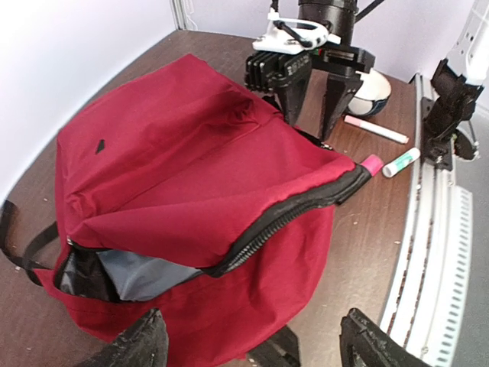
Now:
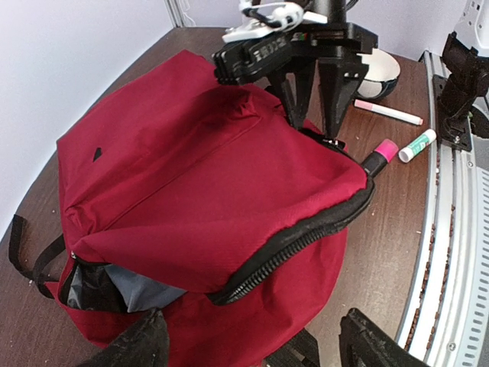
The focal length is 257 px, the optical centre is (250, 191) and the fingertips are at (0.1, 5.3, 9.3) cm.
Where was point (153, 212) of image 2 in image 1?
[155, 200]
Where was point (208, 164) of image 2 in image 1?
[208, 161]
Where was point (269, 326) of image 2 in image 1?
[253, 320]
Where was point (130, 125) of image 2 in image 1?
[134, 120]
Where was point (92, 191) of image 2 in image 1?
[94, 180]
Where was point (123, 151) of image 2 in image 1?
[128, 144]
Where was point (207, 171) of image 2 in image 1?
[206, 167]
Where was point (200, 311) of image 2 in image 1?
[189, 304]
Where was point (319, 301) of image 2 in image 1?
[302, 300]
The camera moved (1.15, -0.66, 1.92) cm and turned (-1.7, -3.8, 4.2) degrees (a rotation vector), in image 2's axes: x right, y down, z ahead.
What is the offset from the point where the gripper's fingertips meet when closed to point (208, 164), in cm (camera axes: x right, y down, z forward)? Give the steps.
Match in image 1: (208, 161)
Lens distortion: small
Without the rotation = (208, 161) rotated by (1.7, 3.8, -4.2) degrees = (223, 156)
Disparity in x = 223 - 208 = 15 px
Pixels from centre = 223 - 250 = -27 px
Depth = (focal length * move right - pixels from centre * move ahead) / disparity = (257 * 1.15 - (-27) * 1.92) / 15 = (295.55 - (-51.84)) / 15 = 347.39 / 15 = 23.2 cm
Right of the camera = (x - centre x) * depth / focal length = (208 - 250) * 23.2 / 257 = -3.8 cm
Down from the camera = (y - centre y) * depth / focal length = (164 - 191) * 23.2 / 257 = -2.4 cm
Offset = (right, down, depth) - fingertips = (-3.8, -2.4, 23.2) - (0.1, 5.3, 9.3) = (-3.9, -7.7, 13.9) cm
Between the fingers? no
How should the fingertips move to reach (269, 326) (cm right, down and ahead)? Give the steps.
Match in image 1: (253, 320)
Lens distortion: too large to triangulate
Depth by eye ~ 22.9 cm
Right of the camera ~ 1.8 cm
Down from the camera ~ 13.2 cm
Offset = (right, down, depth) - fingertips = (1.8, 13.2, 22.9) - (0.1, 5.3, 9.3) = (1.7, 7.9, 13.6) cm
Between the fingers? no
